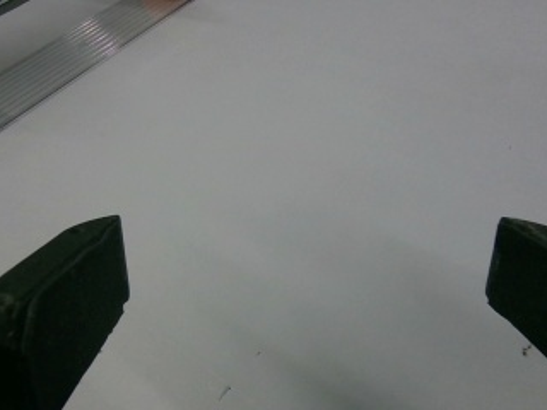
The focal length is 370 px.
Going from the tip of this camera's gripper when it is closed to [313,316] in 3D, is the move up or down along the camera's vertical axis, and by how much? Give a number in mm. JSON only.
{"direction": "down", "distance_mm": 39}

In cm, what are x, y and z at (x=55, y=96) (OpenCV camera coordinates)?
(-18.4, -9.1, 31.0)

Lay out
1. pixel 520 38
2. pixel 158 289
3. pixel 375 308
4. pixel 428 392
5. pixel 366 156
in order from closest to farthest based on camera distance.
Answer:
pixel 428 392, pixel 375 308, pixel 158 289, pixel 366 156, pixel 520 38

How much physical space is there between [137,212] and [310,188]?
0.10 meters

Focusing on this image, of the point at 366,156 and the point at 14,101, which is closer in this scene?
the point at 366,156

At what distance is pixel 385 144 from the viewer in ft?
0.69

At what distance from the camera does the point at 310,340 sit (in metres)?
0.15

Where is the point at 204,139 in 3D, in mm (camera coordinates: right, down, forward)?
(-45, -43, 241)

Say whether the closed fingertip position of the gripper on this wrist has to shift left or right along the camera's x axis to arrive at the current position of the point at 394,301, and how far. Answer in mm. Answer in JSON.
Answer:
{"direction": "right", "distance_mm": 42}

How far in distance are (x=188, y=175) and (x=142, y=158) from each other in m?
0.04

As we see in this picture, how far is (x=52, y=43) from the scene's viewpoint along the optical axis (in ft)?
1.23

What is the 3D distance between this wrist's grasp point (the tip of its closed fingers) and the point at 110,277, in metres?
0.05

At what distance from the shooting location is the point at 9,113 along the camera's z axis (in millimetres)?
304

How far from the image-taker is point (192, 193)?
0.21m

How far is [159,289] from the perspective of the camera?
17.7 cm

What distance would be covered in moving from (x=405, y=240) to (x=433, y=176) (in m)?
0.04

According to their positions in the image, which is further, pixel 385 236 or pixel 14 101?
pixel 14 101

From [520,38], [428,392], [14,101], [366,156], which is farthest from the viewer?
[14,101]

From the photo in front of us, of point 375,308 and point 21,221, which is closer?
point 375,308

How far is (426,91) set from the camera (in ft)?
0.76

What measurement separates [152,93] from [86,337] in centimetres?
24.8

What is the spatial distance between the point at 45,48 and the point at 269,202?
0.33 m

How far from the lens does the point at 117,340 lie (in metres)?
0.16

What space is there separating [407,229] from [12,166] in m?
0.27

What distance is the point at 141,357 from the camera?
0.518 ft

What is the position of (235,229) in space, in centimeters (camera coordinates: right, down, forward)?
(-2.0, 1.3, 19.2)

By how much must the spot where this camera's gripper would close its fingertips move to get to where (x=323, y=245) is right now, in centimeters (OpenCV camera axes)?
(1.5, 1.1, 6.4)
